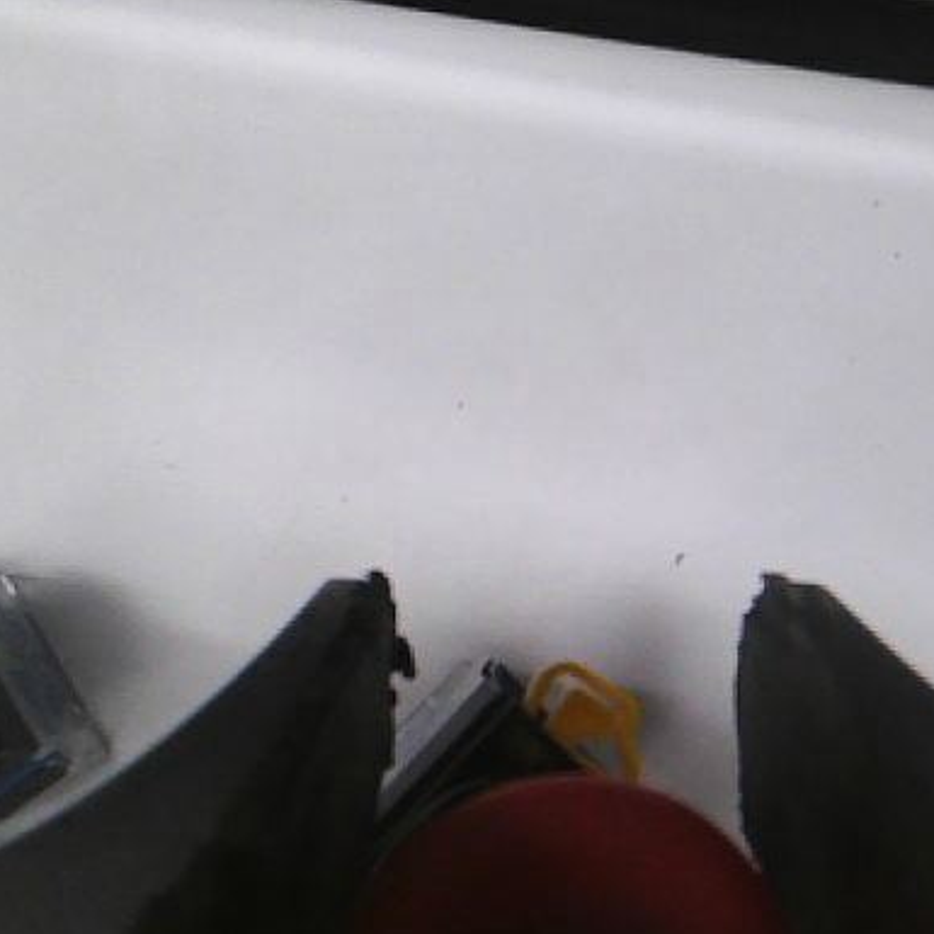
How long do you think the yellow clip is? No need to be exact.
~2 cm
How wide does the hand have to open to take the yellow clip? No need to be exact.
~1 cm
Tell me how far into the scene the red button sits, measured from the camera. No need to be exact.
~10 cm
